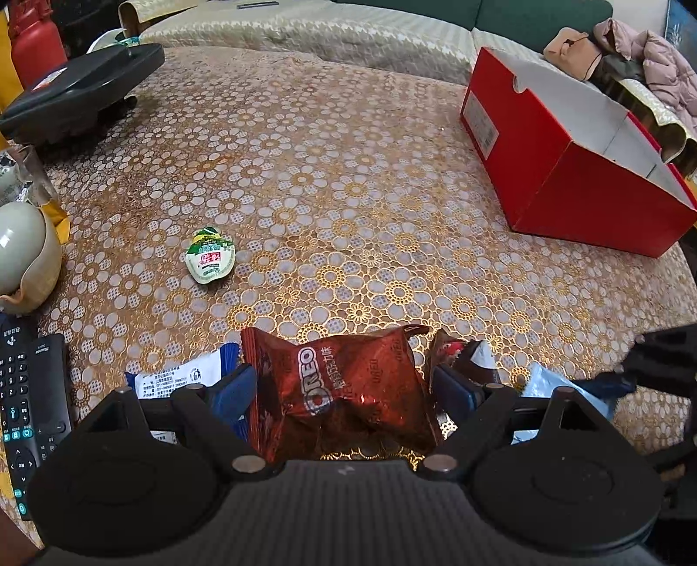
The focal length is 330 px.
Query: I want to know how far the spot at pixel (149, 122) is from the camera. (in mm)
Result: 319 mm
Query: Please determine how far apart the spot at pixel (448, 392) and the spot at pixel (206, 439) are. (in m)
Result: 0.088 m
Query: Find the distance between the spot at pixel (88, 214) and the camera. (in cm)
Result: 24.0 cm
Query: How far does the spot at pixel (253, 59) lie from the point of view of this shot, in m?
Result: 0.424 m
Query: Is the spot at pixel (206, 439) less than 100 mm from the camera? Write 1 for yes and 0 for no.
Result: 1
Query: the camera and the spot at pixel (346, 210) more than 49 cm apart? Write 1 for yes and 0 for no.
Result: 0
